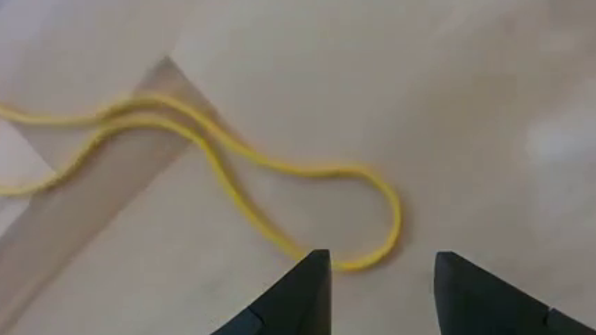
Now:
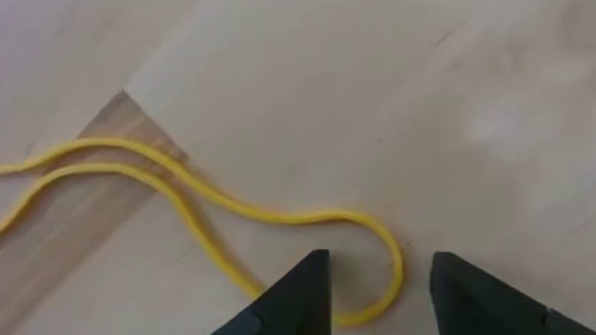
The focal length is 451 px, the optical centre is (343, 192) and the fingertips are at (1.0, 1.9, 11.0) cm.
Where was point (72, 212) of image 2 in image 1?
[124, 159]
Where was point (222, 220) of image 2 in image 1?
[246, 171]
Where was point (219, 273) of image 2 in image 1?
[243, 219]
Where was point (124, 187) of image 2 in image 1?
[167, 138]
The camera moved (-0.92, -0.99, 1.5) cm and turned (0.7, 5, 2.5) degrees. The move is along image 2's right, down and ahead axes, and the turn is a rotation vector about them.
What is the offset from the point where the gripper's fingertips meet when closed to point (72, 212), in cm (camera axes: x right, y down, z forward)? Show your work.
In image 1: (124, 159)
Lens distortion: small
Corrected for the turn = (124, 159) rotated by (-0.7, -5, -2.5) degrees = (72, 174)
Parallax in y = 174 − 212 = -38 px
Pixels from centre = 174 − 192 = -18 px
Depth = (focal length × move down − pixels from centre × move ahead) ÷ parallax = (451 × (-0.99) − (-18) × 1.5) ÷ (-38) = (-446.49 − (-27)) ÷ (-38) = -419.49 ÷ (-38) = 11.0 cm
Right of the camera = (x − centre x) × depth ÷ focal length = (72 − 343) × 11.0 ÷ 451 = -6.6 cm
Down from the camera = (y − centre y) × depth ÷ focal length = (212 − 192) × 11.0 ÷ 451 = 0.5 cm
Offset = (right, down, depth) − fingertips = (-6.6, 0.5, 11.0) − (1.0, 1.9, 11.0) = (-7.6, -1.4, 0.0) cm
Between the fingers? no
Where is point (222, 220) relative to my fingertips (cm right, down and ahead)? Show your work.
In image 1: (246, 171)
Lens distortion: small
Corrected for the turn = (246, 171) rotated by (-0.7, -5, -2.5) degrees = (203, 181)
Parallax in y = 181 − 220 = -39 px
Pixels from centre = 181 − 192 = -11 px
Depth = (focal length × move down − pixels from centre × move ahead) ÷ parallax = (451 × (-0.99) − (-11) × 1.5) ÷ (-39) = (-446.49 − (-16.5)) ÷ (-39) = -429.99 ÷ (-39) = 11.0 cm
Right of the camera = (x − centre x) × depth ÷ focal length = (222 − 343) × 11.0 ÷ 451 = -3.0 cm
Down from the camera = (y − centre y) × depth ÷ focal length = (220 − 192) × 11.0 ÷ 451 = 0.7 cm
Offset = (right, down, depth) − fingertips = (-3.0, 0.7, 11.0) − (1.0, 1.9, 11.0) = (-4.0, -1.2, 0.0) cm
Between the fingers? maybe
